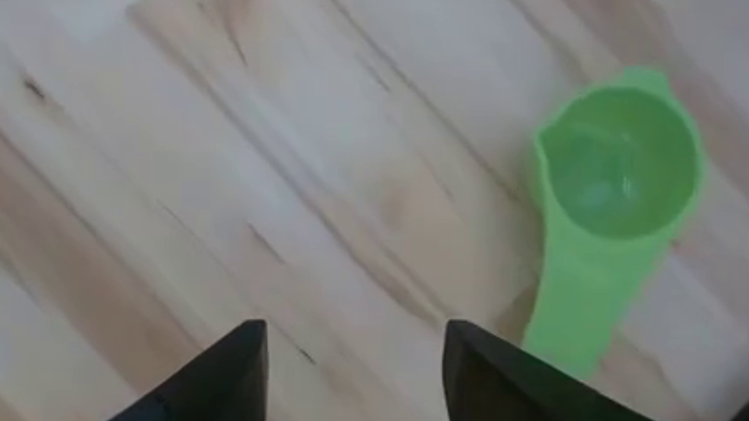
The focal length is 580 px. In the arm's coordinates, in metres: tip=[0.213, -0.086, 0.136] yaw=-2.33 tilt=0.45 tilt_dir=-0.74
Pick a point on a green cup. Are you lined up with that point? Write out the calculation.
Green cup: at (619, 154)
Spot straight below the gripper: (335, 323)
Error right in the image ≈ 0.125 m
Error up in the image ≈ 0.073 m
Image right, in the arm's axes = (cos(yaw), sin(yaw)) = (cos(-2.33), sin(-2.33)) = (-0.688, -0.725)
Image up, in the arm's axes = (-sin(yaw), cos(yaw)) = (0.725, -0.688)
Move = error right × image right + error up × image up = 0.125 × (-0.688, -0.725) + 0.073 × (0.725, -0.688) = (-0.033, -0.141) m
Target = tip + move = (0.213, -0.086) + (-0.033, -0.141) = (0.180, -0.227) m
Length of the move = √((-0.033)² + (-0.141)²) = 0.145 m
Lined up (within 0.02 m)? 0.145 ≥ 0.02, so no
